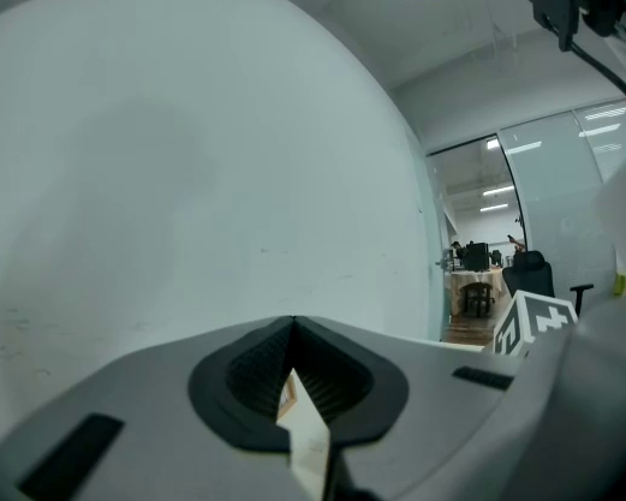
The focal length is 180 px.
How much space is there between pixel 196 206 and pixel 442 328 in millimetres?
1892

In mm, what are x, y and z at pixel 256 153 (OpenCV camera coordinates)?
(-119, -209, 341)

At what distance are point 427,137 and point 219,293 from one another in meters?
2.639

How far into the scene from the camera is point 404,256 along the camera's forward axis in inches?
35.35

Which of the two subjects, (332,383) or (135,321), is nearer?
(332,383)

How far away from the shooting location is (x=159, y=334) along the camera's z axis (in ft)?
0.665

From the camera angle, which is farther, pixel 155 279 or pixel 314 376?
pixel 155 279

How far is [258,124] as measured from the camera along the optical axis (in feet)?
1.132

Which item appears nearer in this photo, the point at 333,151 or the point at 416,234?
the point at 333,151

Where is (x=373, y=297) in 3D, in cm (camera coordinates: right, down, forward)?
(21.5, 16.9, 64.0)

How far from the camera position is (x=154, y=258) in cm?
20.9

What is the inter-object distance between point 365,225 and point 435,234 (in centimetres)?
128.6

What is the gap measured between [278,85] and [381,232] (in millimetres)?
636

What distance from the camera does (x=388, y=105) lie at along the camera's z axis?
1.145m

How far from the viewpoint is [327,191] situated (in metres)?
0.496

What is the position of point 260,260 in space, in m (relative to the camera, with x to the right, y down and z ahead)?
(-0.101, 0.020, 0.339)

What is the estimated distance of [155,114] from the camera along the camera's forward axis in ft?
0.631

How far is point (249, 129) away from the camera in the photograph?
0.328 meters

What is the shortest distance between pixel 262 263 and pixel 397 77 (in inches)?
110.33

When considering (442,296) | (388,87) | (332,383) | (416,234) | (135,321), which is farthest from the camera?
(388,87)

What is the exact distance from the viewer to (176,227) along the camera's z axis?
23.3cm

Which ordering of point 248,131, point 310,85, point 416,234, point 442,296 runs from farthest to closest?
1. point 442,296
2. point 416,234
3. point 310,85
4. point 248,131

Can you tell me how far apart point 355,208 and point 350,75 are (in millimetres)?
851
